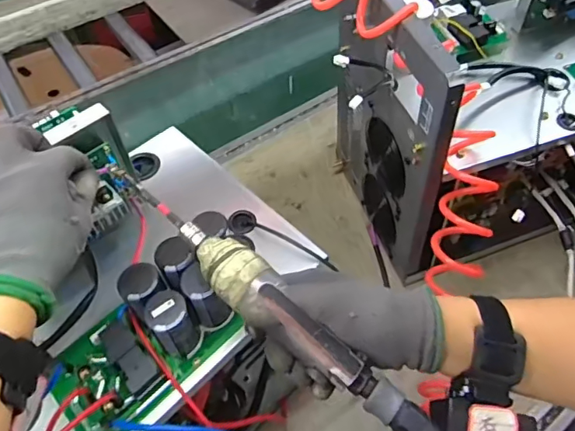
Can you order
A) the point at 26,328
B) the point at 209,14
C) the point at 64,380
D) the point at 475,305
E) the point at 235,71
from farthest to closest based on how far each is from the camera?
the point at 209,14
the point at 235,71
the point at 64,380
the point at 475,305
the point at 26,328

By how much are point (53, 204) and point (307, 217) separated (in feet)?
1.72

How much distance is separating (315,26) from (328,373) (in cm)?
97.3

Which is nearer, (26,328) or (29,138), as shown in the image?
(26,328)

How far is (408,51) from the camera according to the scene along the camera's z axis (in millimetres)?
485

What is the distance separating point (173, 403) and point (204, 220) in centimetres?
14.8

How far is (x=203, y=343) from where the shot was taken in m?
0.46

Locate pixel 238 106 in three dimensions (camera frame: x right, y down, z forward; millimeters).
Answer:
(-98, -227, 1012)

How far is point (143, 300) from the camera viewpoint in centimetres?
42.5

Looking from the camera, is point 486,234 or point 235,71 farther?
point 235,71

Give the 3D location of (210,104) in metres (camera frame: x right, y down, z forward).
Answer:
(-0.158, -0.232, 1.024)

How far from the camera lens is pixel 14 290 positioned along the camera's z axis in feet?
1.07

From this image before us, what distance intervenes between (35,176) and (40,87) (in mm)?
1185

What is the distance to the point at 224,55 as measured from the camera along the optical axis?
44.29 inches

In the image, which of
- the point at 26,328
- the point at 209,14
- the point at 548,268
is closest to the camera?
the point at 26,328

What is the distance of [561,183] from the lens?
27.30 inches

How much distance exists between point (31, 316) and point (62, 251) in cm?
4.4

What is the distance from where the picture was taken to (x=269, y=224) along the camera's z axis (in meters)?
0.53

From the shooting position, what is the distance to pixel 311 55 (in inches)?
42.47

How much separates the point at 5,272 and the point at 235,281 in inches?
5.79

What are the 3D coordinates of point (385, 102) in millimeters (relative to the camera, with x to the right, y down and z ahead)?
(119, -138, 590)

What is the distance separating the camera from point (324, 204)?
85.7 centimetres

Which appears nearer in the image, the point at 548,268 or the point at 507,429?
the point at 507,429
